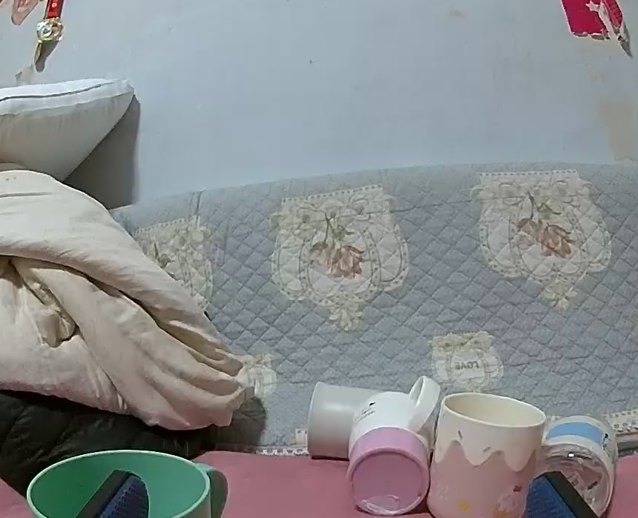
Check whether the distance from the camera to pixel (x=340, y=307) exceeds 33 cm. Yes.
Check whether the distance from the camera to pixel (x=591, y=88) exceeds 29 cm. Yes.
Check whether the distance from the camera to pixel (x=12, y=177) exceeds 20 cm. Yes.
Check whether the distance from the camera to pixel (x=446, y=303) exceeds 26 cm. Yes.
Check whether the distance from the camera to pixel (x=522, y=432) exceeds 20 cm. Yes.
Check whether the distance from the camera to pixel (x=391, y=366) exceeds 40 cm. Yes.
